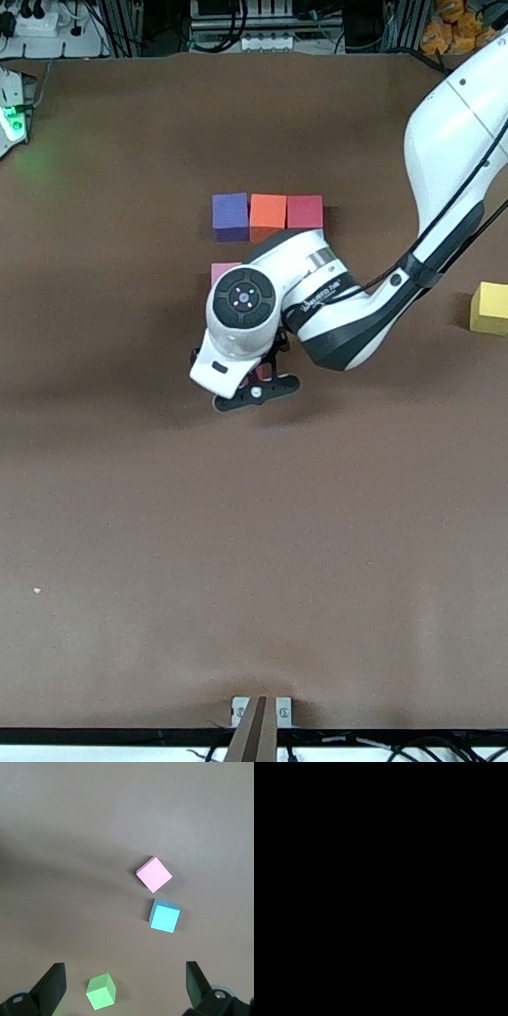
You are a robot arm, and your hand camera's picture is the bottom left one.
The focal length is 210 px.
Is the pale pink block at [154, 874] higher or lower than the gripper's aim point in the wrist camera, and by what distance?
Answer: up by 59 mm
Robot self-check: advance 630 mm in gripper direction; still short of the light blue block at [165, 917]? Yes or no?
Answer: no
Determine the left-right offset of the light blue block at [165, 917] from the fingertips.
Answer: right by 76 mm
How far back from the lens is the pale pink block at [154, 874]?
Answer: 468 mm
